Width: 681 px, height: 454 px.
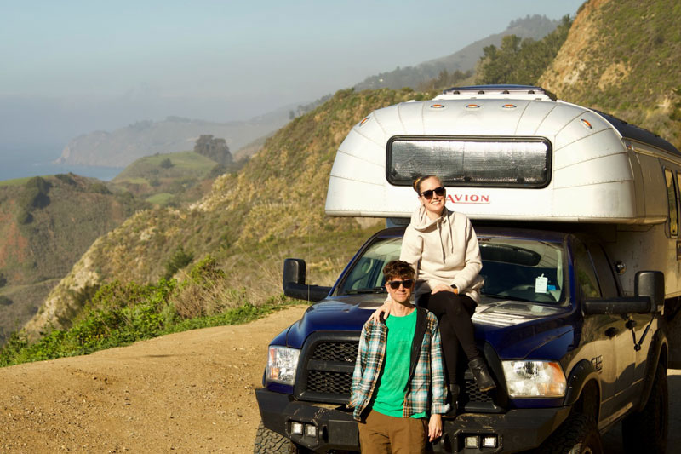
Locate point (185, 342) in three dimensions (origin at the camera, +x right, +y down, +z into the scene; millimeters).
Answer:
(-2120, 1580, 11406)

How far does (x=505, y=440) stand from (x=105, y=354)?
7.44 m

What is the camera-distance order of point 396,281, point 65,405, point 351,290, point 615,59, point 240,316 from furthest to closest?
point 615,59 → point 240,316 → point 65,405 → point 351,290 → point 396,281

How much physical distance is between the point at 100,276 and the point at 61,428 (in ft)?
241

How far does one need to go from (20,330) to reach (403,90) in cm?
5578

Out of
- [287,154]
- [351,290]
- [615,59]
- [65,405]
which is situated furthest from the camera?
[287,154]

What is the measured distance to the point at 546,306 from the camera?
5441 millimetres

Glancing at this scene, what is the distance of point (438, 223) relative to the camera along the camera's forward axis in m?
5.14

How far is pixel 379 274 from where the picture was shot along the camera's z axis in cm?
623

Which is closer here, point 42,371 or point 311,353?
point 311,353

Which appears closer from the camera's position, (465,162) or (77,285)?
(465,162)

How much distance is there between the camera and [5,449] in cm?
639

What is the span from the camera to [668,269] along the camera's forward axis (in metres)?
8.45

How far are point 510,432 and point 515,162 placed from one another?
303cm

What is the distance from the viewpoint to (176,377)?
906 centimetres

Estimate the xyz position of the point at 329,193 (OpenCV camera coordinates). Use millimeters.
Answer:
(-103, -297, 7480)

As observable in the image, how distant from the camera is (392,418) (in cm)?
421

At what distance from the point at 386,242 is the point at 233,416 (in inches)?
110

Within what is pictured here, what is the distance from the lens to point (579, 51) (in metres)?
64.5

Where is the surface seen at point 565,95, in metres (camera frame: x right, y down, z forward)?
(16.66, -9.70, 61.84)

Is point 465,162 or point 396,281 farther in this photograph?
point 465,162

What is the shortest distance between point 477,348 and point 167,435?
3.77 m

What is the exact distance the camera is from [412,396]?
4.21 metres
